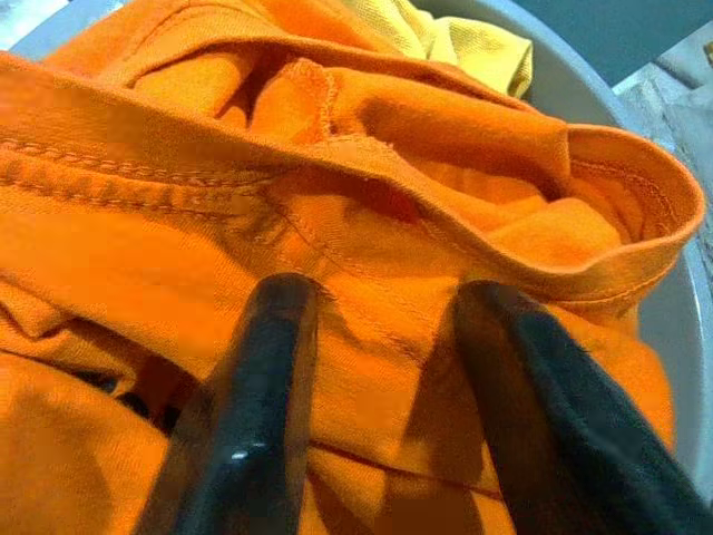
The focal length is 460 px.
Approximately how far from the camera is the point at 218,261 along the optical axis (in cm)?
9.7

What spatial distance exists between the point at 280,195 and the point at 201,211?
17 mm

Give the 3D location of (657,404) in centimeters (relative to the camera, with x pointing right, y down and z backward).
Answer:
(8.1, 3.7, -12.2)

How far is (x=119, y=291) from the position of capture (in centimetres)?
8.9

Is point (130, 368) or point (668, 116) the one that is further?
point (668, 116)

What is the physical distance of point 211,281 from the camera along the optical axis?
96 millimetres

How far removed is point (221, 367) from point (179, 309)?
0.097 ft

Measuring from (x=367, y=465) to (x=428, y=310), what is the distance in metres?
0.04

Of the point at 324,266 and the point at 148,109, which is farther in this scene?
the point at 324,266

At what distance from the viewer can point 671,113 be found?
40.69 inches

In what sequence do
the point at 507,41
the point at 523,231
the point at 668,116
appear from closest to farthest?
the point at 523,231 < the point at 507,41 < the point at 668,116

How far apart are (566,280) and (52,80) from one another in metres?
0.11

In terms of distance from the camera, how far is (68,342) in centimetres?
9.0

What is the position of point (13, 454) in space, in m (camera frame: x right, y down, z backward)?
(-0.059, 0.031, -0.075)

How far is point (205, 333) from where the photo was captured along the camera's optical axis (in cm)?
9.5

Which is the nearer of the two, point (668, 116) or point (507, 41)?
point (507, 41)

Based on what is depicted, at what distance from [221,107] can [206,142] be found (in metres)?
0.03

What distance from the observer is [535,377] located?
0.07 meters

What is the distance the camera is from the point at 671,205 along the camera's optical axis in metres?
0.12

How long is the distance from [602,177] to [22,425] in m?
0.15

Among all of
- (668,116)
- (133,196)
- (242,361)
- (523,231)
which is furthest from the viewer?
(668,116)

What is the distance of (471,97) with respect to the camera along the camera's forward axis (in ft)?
0.42

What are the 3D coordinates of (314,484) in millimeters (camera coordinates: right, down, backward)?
(-11, 49, -101)
